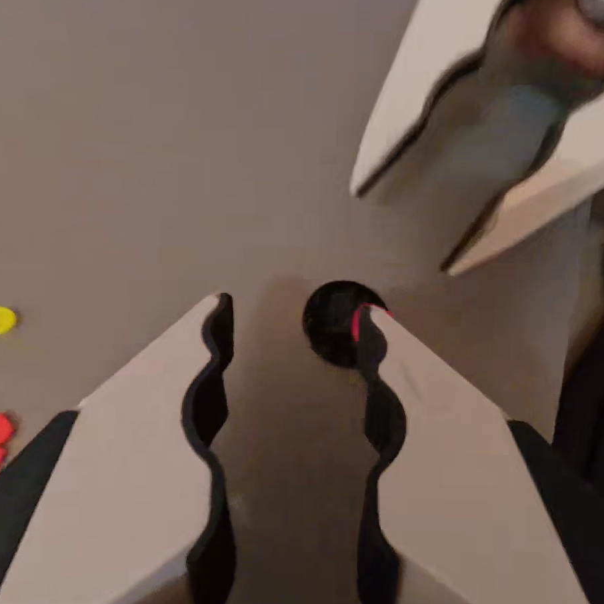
Question: How much distance separates the camera from the spot at pixel (311, 397)?
Answer: 176 mm

Question: checking depth order, the plate located at (341, 324) or the spot at pixel (112, 75) nearer the camera?
Answer: The plate located at (341, 324)

Question: Looking at this photo, would you say the spot at pixel (225, 82) is nearer to the camera than the spot at pixel (455, 560)?
Answer: No

Question: What's the distance from my viewpoint to the spot at pixel (427, 129)?
Answer: 239 mm

Question: What's the camera's distance to the spot at pixel (195, 22)?
Answer: 234 mm

Question: What depth would a depth sensor at the camera report for the spot at pixel (359, 59)?
Answer: 247 mm

